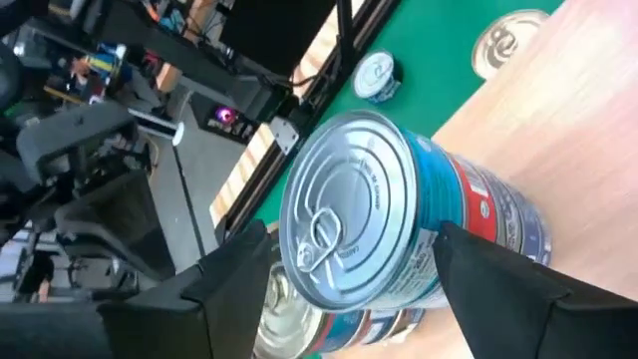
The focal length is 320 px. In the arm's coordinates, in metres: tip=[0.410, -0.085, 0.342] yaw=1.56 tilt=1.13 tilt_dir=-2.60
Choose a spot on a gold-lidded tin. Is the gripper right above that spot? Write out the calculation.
Gold-lidded tin: at (508, 35)
Going straight down, the gripper lands at: (377, 247)
Offset right in the image ≈ 0.041 m
Offset up in the image ≈ 0.299 m
Image right, in the arm's axes = (cos(yaw), sin(yaw)) = (cos(1.56), sin(1.56)) = (0.011, 1.000)
Image up, in the arm's axes = (-sin(yaw), cos(yaw)) = (-1.000, 0.011)
Move = offset right × image right + offset up × image up = 0.041 × (0.011, 1.000) + 0.299 × (-1.000, 0.011) = (-0.299, 0.044) m
Goal = tip + move = (0.410, -0.085) + (-0.299, 0.044) = (0.111, -0.041) m
Distance to move = √((-0.299)² + 0.044²) = 0.302 m
Lined up (within 0.02 m)? 0.302 ≥ 0.02, so no
